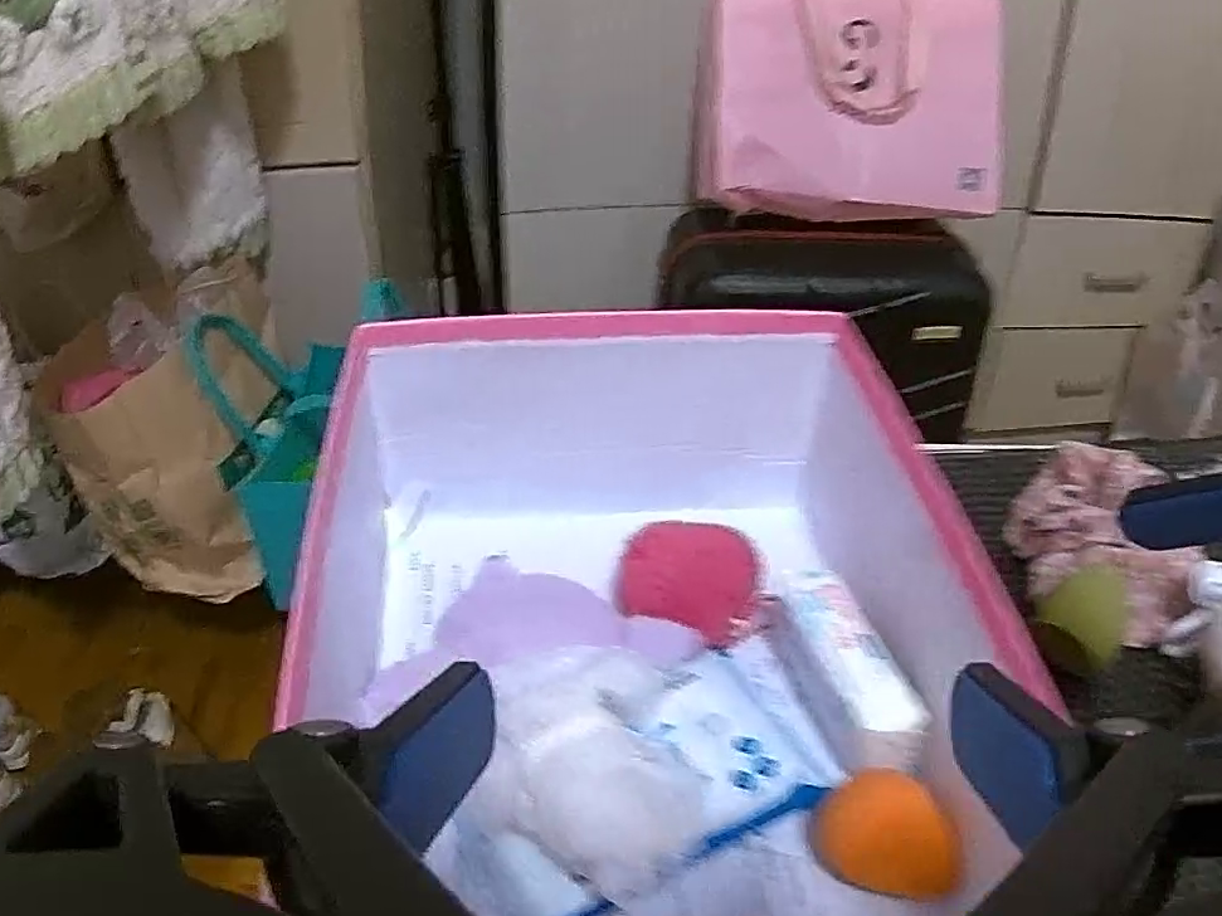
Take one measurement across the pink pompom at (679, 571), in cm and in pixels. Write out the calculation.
Real size ≈ 5.7 cm
Edges: (624, 552), (756, 599)
Size in pixels = √((756 - 624)² + (599 - 552)²) = 140 px
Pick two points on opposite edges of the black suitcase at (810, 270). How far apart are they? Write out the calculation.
Real size ≈ 36.4 cm
Edges: (691, 210), (978, 356)
Size in pixels = √((978 - 691)² + (356 - 210)²) = 322 px
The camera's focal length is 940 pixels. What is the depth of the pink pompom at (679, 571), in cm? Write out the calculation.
Depth = focal length × real size / size in pixels = 940 × 5.7 / 140 = 38.3 cm
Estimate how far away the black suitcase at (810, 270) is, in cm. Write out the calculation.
Depth = focal length × real size / size in pixels = 940 × 36.4 / 322 = 106.3 cm
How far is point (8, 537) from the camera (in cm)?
93.4
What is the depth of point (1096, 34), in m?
1.038
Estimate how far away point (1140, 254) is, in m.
1.269
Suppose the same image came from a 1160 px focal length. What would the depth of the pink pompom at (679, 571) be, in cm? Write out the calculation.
Depth = focal length × real size / size in pixels = 1160 × 5.7 / 140 = 47.2 cm
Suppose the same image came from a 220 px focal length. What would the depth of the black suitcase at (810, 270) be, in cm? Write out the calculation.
Depth = focal length × real size / size in pixels = 220 × 36.4 / 322 = 24.9 cm
